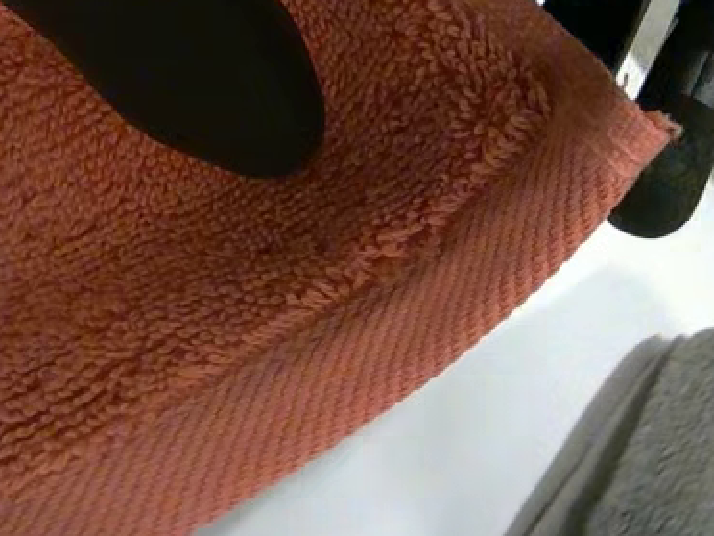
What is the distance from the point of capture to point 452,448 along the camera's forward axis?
24.7 cm

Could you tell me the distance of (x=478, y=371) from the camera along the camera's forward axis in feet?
0.89

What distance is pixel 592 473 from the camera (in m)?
0.27

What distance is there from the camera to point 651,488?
21.8 cm

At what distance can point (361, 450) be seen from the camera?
0.737 feet

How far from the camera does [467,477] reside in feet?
0.81

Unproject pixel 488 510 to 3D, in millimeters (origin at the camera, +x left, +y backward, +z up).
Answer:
(-42, -245, -77)

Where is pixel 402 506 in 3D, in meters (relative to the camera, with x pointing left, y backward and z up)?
(-0.014, -0.225, -0.069)

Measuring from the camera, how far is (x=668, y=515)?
0.682ft

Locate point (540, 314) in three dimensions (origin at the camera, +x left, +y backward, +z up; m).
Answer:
(-0.076, -0.310, -0.019)

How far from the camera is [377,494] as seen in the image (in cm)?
22.1

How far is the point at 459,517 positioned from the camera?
9.30 inches
